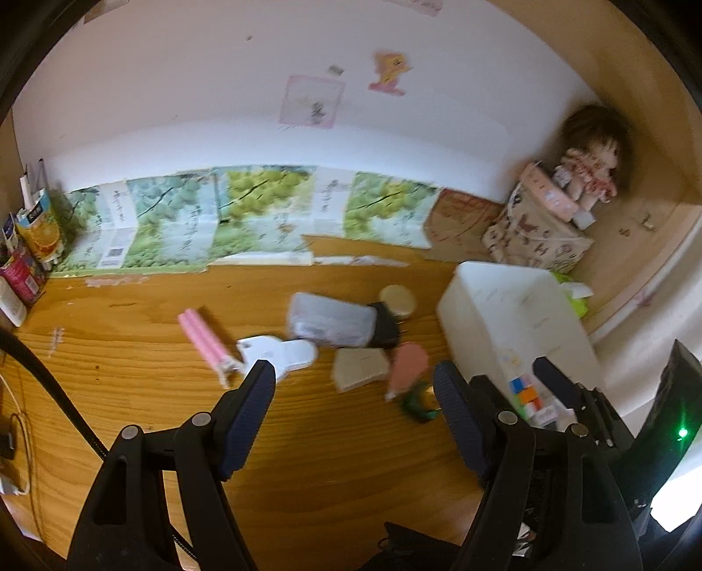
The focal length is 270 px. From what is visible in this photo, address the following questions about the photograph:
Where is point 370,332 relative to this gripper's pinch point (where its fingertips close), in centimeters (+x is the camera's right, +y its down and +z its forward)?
(2.0, 0.5, 14.4)

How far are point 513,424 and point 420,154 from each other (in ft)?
1.293

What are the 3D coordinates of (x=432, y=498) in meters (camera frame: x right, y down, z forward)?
(0.088, 0.222, 0.221)

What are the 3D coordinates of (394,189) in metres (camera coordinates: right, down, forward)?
(0.069, -0.167, 0.407)

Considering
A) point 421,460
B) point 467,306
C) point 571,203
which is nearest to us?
point 421,460

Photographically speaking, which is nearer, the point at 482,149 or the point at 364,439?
the point at 364,439

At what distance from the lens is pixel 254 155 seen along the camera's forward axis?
318 millimetres

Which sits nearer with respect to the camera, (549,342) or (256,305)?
(256,305)

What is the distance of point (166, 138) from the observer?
254 millimetres

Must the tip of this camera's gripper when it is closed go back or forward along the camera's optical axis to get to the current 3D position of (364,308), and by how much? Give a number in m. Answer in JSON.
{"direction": "forward", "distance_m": 0.150}

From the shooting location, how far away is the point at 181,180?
30.9cm

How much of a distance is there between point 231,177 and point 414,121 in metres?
0.272

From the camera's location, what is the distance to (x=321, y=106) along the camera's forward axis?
283 millimetres

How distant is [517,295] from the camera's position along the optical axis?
424 millimetres

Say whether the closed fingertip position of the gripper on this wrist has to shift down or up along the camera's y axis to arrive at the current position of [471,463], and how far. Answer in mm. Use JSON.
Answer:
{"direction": "down", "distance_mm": 19}

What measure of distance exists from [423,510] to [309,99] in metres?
0.494

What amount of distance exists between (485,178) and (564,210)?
6.32 inches

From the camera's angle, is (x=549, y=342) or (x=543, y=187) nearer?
(x=543, y=187)

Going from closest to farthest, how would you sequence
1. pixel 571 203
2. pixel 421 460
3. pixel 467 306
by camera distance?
pixel 421 460, pixel 467 306, pixel 571 203

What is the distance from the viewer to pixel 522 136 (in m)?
0.342

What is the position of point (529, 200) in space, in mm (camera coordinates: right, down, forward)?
(317, -165, 383)

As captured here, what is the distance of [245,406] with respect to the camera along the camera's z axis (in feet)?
0.269

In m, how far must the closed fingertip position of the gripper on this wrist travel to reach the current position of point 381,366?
0.161

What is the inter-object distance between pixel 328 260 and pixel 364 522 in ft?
1.119

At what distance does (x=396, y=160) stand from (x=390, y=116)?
0.073 metres

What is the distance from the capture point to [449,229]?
50.7 centimetres

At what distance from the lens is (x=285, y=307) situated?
0.327 meters
